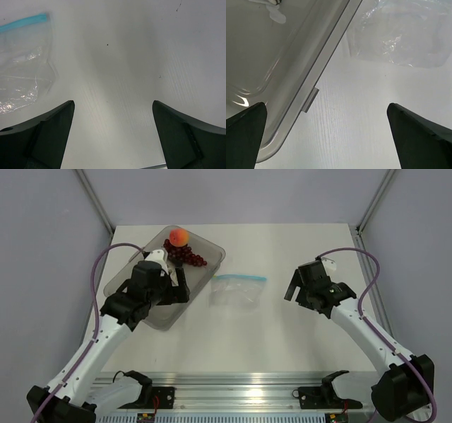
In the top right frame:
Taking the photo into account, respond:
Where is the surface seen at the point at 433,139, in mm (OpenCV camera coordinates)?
(39, 23, 88)

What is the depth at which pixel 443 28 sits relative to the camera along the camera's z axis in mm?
419

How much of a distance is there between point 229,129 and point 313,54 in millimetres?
268

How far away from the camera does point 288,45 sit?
34.3 cm

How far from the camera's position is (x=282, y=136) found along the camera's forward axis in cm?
25.9

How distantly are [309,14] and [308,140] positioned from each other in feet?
0.703

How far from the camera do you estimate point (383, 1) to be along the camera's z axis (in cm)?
38.6

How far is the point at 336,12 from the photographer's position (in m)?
0.363

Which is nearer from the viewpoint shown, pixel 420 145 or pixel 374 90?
pixel 420 145

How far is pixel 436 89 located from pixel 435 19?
5.48 inches

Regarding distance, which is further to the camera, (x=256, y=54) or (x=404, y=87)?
(x=404, y=87)

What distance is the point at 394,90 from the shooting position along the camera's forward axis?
392mm

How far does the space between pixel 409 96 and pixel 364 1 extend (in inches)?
7.68

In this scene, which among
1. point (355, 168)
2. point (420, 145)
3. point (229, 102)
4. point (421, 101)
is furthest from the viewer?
point (421, 101)

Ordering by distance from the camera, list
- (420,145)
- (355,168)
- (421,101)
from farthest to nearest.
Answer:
(421,101)
(355,168)
(420,145)

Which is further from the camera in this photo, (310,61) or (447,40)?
(447,40)

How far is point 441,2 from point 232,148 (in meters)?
0.455

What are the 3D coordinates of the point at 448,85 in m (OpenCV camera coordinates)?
(0.219, 0.002, 0.421)

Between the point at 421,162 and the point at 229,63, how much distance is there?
1.030ft

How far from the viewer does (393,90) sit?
391mm

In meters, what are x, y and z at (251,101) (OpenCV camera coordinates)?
(-0.141, 0.027, 0.329)

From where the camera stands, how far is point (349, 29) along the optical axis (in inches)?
14.55

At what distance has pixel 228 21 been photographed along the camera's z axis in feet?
1.049
